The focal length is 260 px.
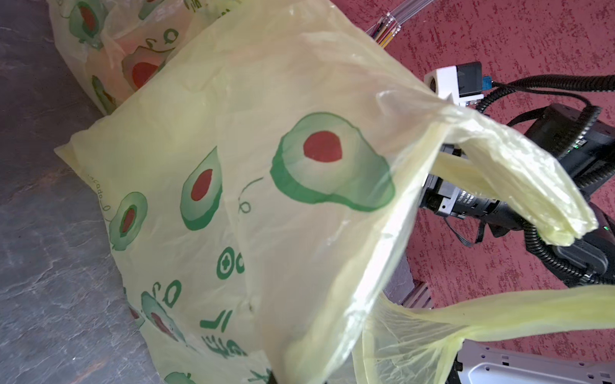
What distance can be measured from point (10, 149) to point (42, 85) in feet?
0.23

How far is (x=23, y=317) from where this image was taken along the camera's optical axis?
201 mm

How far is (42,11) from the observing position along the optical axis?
26.1 centimetres

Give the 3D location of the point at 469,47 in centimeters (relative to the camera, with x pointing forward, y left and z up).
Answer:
(68.3, -41.1, 34.3)

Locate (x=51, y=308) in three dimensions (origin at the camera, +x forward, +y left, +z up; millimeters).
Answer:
(214, 225, -96)

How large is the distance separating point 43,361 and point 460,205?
0.40m

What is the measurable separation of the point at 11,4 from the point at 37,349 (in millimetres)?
306

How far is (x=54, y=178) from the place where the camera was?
236 millimetres

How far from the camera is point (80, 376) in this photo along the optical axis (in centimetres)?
21.7

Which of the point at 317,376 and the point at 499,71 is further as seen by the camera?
the point at 499,71

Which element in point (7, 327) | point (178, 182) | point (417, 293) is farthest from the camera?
point (417, 293)

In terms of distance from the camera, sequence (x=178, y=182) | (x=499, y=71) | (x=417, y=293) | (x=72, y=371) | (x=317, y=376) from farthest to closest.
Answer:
(x=417, y=293), (x=499, y=71), (x=72, y=371), (x=178, y=182), (x=317, y=376)

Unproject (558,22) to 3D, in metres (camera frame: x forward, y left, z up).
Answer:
(0.583, -0.535, 0.339)

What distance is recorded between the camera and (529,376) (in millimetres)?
374

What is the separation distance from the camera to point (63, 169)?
0.795 feet

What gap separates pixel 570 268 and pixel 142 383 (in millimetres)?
428

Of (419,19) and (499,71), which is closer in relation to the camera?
(499,71)

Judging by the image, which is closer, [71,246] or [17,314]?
[17,314]

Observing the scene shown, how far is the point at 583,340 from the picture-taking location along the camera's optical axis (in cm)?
60.2

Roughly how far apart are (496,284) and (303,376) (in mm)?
814

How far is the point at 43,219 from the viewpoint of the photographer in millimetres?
224

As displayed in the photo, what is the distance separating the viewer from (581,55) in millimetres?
567
